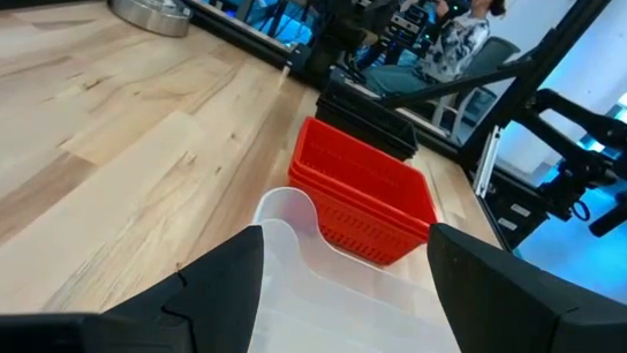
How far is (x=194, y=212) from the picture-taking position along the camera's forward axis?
31.6 cm

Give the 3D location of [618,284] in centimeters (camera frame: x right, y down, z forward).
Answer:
(216.6, 76.6, 263.6)

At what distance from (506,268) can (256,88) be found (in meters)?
0.567

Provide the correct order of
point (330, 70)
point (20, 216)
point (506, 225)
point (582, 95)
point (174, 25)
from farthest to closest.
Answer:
point (582, 95)
point (506, 225)
point (330, 70)
point (174, 25)
point (20, 216)

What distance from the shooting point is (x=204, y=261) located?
8.0cm

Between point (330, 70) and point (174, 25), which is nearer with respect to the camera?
point (174, 25)

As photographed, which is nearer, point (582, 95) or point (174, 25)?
point (174, 25)

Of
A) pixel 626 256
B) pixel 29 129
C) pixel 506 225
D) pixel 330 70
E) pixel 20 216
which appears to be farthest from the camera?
pixel 626 256

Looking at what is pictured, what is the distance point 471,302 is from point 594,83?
4.781 meters

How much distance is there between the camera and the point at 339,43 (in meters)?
0.717

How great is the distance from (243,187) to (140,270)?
14.5 centimetres

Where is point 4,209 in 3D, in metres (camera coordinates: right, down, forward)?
(-0.200, 0.021, 0.237)

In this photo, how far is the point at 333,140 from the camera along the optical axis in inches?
16.86

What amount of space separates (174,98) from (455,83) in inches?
20.85

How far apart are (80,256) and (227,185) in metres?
0.153

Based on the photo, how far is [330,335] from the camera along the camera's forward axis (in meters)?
0.284

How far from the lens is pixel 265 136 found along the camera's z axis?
1.592 ft

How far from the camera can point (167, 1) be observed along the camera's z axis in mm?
606

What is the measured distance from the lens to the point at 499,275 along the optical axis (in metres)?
0.072

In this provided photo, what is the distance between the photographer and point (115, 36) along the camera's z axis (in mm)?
511

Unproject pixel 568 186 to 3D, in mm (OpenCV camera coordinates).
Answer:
(560, 21, 815)

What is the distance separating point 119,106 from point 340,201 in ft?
0.823

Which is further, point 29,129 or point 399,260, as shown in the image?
point 399,260
